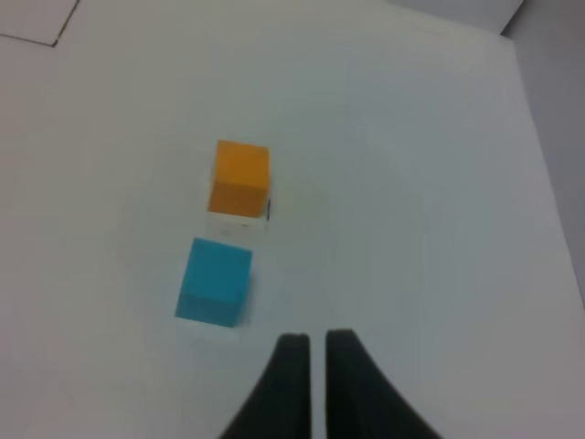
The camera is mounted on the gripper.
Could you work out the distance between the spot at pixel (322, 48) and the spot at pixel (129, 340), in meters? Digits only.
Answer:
0.388
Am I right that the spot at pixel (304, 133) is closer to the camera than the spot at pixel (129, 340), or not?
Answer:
nope
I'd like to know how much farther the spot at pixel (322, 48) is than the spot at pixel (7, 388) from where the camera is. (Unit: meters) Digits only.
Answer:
0.286
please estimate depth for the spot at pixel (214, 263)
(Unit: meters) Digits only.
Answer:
0.363
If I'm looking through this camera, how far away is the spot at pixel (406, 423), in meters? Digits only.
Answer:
0.081
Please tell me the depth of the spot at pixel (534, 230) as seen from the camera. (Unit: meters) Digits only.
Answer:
0.531
